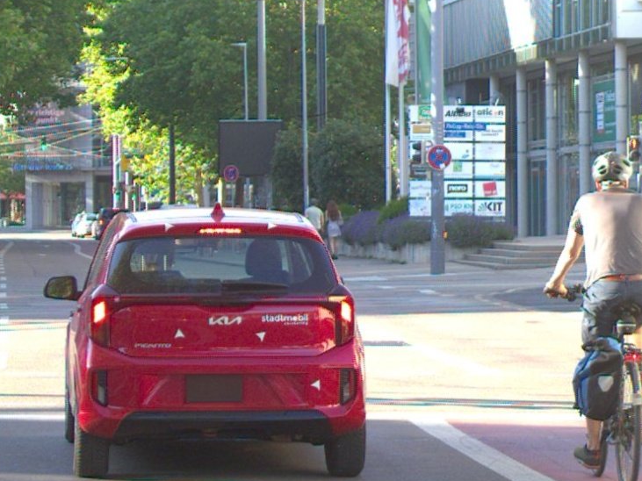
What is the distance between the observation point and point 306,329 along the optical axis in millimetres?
16248

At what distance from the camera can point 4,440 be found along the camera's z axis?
19342 mm

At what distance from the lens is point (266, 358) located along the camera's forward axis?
16.2m

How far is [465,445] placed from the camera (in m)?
19.1

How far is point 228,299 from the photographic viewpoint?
53.5 feet

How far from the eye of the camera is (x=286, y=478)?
1655 centimetres

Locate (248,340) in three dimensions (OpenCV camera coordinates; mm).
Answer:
(-395, 532, 16219)

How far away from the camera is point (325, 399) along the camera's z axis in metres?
16.3

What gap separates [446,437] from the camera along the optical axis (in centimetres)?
1974

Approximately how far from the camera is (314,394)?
1624cm
